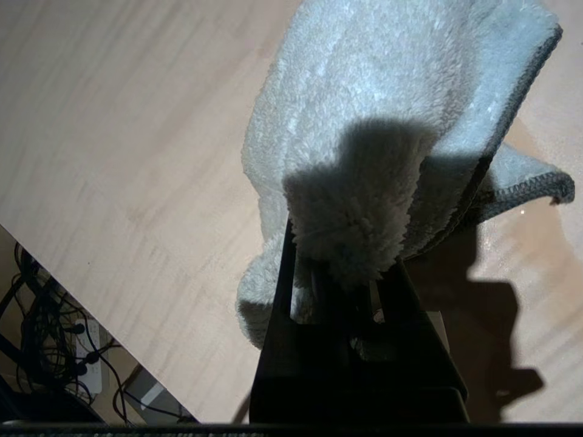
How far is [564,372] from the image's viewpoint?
17.9cm

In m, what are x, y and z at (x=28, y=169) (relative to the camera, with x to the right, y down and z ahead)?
(-0.180, -0.034, 0.272)

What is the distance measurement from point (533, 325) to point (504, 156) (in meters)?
0.082

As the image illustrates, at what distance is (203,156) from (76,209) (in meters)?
0.101

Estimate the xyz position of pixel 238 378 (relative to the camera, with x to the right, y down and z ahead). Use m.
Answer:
(-0.030, 0.093, 0.228)

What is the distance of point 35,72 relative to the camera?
26.6 cm

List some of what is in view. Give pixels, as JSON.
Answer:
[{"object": "cloth", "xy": [376, 115]}]

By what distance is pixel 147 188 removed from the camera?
0.241 metres

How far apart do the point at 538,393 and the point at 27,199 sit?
32.8 cm

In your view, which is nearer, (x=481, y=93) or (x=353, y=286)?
(x=353, y=286)

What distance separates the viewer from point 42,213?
27.0 cm

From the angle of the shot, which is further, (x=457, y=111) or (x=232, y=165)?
(x=232, y=165)

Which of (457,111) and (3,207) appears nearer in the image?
(457,111)

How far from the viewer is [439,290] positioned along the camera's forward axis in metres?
0.198

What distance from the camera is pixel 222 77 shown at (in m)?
0.221

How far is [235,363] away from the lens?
22.8cm

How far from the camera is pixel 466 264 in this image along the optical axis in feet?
0.633
